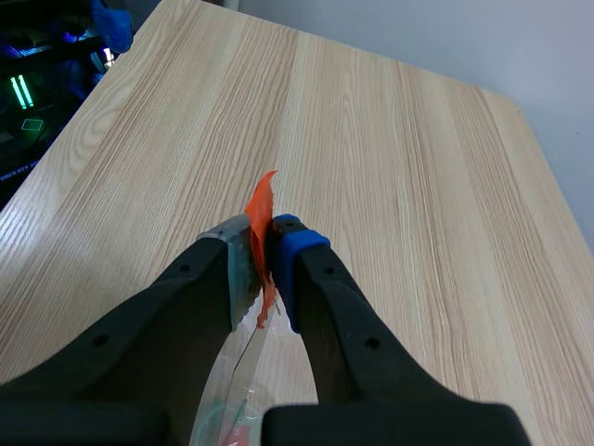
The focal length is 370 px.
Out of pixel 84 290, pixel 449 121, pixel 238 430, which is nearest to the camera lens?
pixel 238 430

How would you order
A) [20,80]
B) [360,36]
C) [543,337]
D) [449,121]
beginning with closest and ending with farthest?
[543,337] < [449,121] < [360,36] < [20,80]

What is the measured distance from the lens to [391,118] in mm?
481

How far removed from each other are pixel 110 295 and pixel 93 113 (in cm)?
20.2

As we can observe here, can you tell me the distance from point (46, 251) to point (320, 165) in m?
0.261

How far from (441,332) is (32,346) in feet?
1.002

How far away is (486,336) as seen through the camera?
31.8cm

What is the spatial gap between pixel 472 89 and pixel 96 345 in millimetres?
655

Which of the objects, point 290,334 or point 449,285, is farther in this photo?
point 449,285

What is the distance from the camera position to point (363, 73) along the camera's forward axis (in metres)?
0.532

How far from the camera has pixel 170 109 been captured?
1.287ft

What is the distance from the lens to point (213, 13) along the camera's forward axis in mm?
527

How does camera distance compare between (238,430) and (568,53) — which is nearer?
(238,430)

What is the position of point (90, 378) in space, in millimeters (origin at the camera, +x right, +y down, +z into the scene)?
(-32, 24, 54)

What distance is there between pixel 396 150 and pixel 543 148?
1.096 ft

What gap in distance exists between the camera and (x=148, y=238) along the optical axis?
29.8 cm

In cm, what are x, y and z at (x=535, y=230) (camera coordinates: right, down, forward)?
(27.1, 1.2, 41.7)

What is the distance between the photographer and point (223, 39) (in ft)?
1.626

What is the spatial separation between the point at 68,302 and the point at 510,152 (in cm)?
54.1

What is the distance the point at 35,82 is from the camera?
0.919 m

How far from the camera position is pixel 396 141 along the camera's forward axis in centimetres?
45.5

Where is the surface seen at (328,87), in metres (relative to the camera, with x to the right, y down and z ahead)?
(0.034, -0.179, 0.489)

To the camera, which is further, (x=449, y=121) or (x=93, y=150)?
(x=449, y=121)
